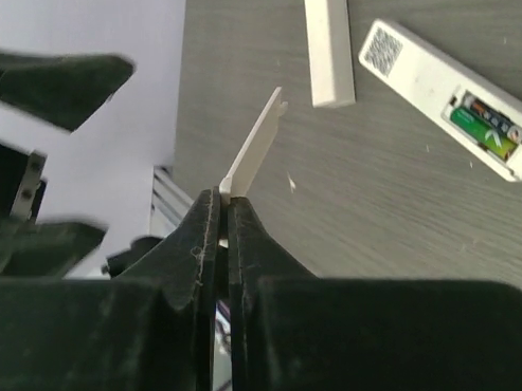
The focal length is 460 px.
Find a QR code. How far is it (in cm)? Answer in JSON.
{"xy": [384, 48], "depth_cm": 32.7}
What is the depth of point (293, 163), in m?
0.465
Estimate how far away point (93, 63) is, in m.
0.237
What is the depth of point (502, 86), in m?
0.275
